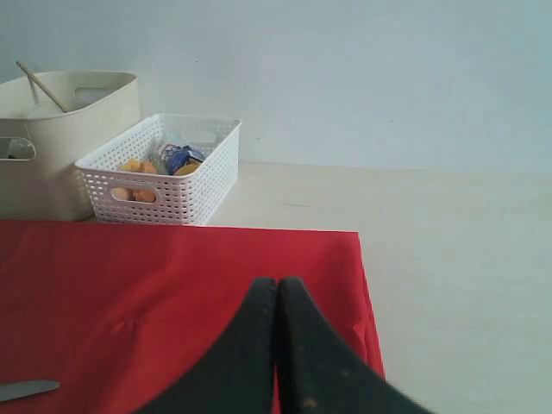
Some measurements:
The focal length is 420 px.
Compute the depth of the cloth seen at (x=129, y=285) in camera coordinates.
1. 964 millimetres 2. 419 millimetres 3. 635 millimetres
2
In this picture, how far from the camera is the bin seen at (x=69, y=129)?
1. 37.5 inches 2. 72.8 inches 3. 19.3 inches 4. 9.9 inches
3
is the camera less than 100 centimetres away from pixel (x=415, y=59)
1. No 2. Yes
2
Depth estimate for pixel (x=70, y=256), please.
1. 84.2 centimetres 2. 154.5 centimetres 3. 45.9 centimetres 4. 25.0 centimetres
3
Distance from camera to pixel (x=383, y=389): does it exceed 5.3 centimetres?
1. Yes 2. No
1
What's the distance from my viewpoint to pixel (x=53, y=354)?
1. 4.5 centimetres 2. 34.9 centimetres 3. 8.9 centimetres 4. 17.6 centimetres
2
